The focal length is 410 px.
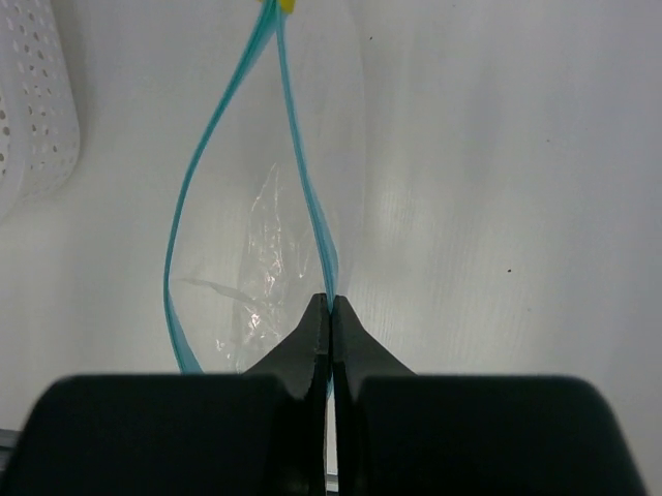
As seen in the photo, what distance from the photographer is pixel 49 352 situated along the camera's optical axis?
0.345m

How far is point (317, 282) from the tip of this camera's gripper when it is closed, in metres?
0.173

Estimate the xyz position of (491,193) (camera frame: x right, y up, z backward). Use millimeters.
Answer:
(116, 43, -299)

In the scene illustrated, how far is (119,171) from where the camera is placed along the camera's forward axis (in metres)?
0.308

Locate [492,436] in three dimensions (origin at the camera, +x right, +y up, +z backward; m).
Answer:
(0.012, -0.014, -0.031)

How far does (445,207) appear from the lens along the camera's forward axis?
30.2cm

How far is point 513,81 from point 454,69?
42mm

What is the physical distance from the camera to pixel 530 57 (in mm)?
278

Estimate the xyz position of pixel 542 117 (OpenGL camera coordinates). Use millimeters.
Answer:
(148, 96, -286)

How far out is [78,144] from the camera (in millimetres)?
293

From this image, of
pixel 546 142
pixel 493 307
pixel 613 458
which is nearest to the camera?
pixel 613 458

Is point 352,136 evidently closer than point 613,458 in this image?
No

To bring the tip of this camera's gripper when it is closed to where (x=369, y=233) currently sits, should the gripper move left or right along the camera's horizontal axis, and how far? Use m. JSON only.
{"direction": "right", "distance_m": 0.028}

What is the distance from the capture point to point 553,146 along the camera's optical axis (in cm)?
29.0

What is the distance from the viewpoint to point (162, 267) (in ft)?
1.060

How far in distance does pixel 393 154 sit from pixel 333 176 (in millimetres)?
47

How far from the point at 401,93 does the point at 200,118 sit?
148 millimetres

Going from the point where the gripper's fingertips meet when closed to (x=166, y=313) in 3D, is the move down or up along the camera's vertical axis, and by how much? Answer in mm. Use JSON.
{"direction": "down", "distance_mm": 31}

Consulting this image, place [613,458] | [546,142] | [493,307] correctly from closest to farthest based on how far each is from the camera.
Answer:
[613,458] < [546,142] < [493,307]

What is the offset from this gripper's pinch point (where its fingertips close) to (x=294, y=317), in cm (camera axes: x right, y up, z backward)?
(-3.2, -3.4, -18.1)

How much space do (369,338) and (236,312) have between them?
0.245m

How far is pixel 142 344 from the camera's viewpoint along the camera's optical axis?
0.339m

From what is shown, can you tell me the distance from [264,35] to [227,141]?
0.078 m

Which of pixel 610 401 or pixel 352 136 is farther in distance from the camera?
pixel 610 401

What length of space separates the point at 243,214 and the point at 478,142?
0.182m

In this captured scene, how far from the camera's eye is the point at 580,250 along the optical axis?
0.304 metres
